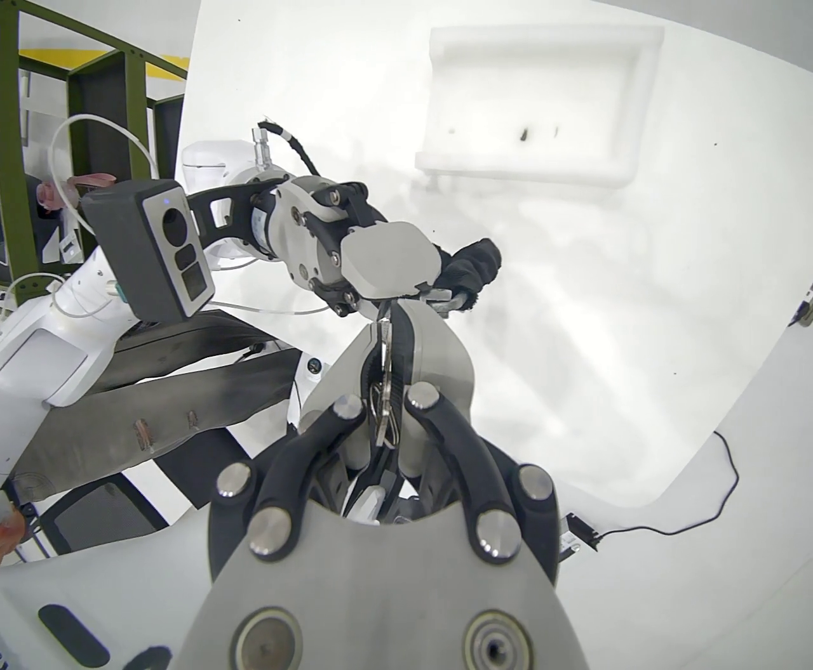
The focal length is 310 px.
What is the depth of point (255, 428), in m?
1.549
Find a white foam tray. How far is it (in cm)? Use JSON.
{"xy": [539, 107], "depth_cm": 35.3}
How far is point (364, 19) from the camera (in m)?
0.405
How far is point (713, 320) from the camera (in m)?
0.340
